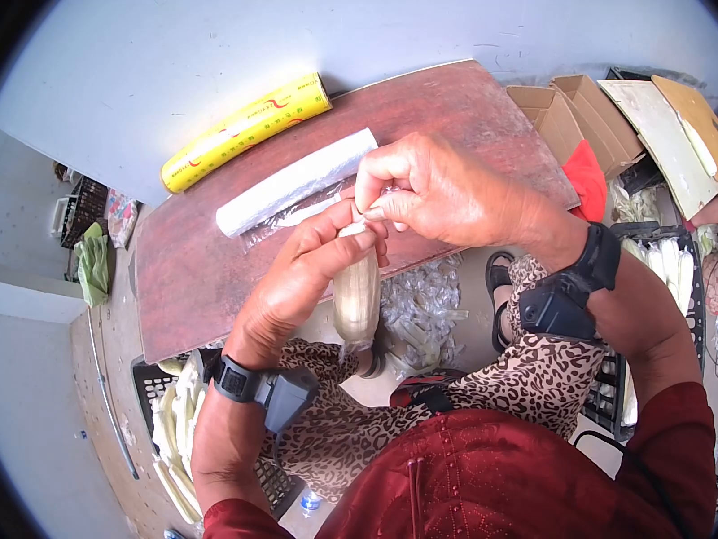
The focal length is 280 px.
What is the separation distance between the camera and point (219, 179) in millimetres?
533

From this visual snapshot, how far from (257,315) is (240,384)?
2.52 inches

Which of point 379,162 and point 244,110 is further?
point 244,110

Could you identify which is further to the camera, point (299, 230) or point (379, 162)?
point (299, 230)

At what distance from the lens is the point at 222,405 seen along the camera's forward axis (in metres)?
0.205

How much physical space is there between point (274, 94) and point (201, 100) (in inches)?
6.32

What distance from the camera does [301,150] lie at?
1.603 feet

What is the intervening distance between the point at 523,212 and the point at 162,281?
0.688 metres

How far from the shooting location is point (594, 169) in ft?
1.199

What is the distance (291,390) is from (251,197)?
332 millimetres

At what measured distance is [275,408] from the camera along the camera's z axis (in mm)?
216

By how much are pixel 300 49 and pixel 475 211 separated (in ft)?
1.694

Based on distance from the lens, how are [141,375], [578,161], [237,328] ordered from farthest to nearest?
[141,375] → [578,161] → [237,328]

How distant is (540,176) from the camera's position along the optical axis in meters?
0.372

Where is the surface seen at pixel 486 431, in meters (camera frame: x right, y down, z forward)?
(0.134, 0.173, 0.235)

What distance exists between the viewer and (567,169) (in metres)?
0.439

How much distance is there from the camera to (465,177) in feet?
0.463

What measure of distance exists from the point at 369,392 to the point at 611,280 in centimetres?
62.4

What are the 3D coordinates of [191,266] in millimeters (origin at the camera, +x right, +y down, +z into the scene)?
(-357, -9, 511)

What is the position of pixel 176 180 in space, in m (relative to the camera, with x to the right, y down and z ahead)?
(-0.408, -0.198, 0.493)

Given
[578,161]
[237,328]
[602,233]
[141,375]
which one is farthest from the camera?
[141,375]

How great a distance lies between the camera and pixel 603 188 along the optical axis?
356 millimetres

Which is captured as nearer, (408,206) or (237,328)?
(408,206)
